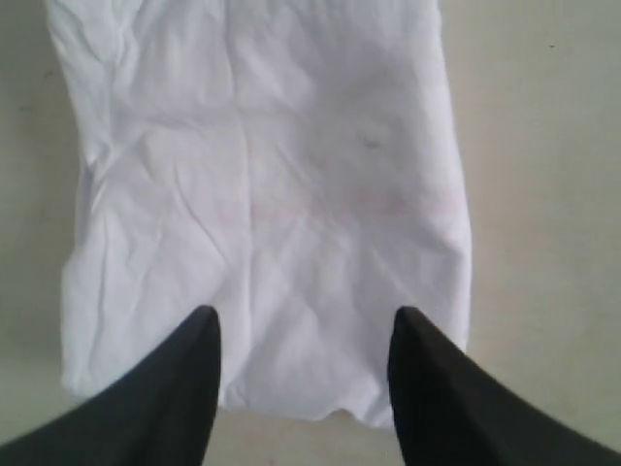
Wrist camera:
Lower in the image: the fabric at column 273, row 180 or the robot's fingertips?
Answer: the robot's fingertips
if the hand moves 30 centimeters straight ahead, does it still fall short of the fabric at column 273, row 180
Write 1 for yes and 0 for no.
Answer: 0
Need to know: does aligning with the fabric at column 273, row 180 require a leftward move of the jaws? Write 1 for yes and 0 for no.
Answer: 1
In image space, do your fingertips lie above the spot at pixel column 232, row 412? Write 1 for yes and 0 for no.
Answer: 1
